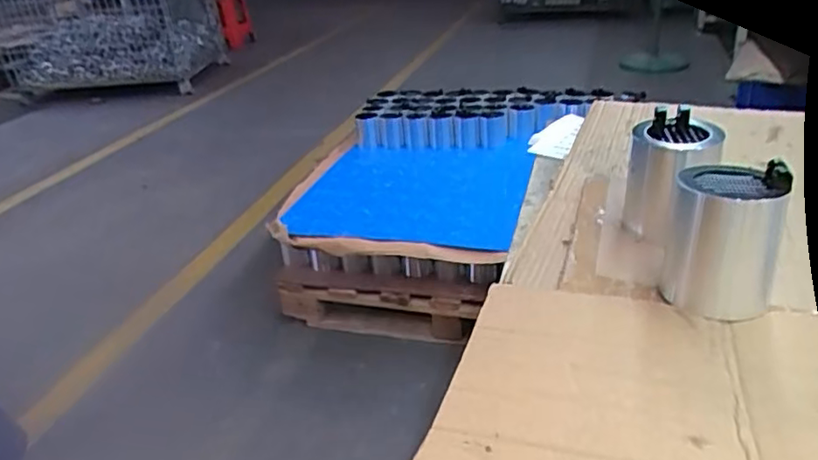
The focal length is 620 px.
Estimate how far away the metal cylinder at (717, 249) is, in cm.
53.9
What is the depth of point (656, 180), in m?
0.610
